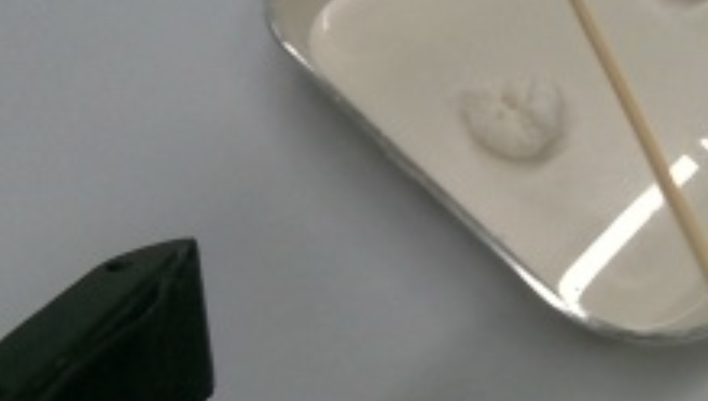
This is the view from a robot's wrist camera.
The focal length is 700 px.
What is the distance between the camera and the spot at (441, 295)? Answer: 16.2 cm from the camera.
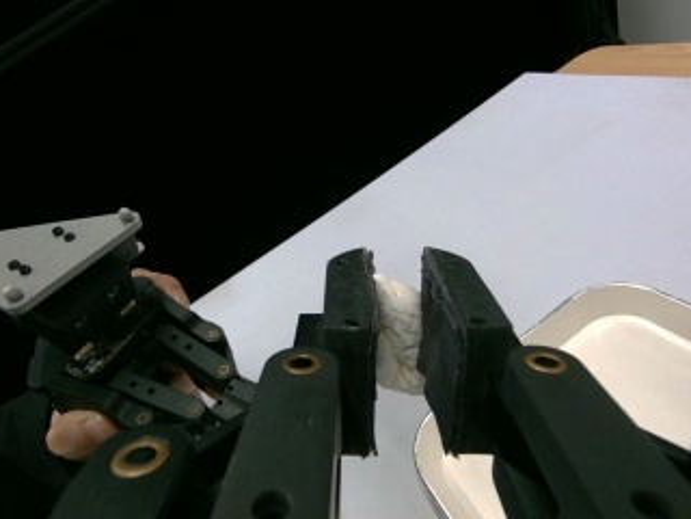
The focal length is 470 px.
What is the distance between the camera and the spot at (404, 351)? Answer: 12.3 cm from the camera.
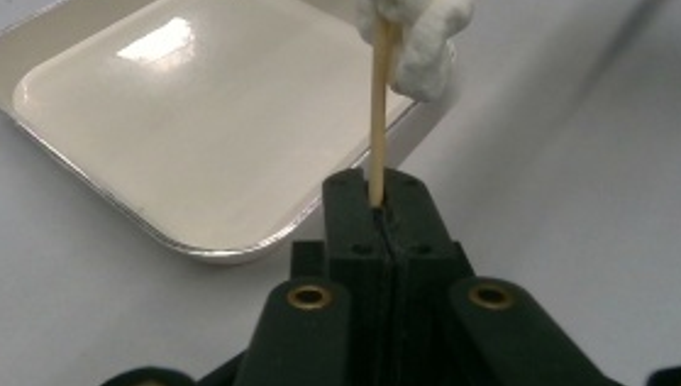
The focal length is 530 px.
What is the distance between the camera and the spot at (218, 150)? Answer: 19.7 cm from the camera.
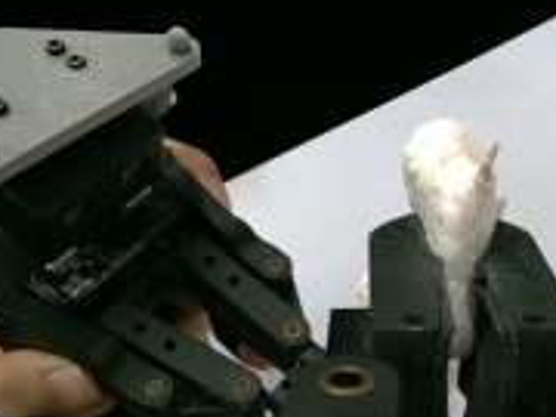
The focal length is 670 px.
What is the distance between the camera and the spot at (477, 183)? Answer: 9.7 cm from the camera.
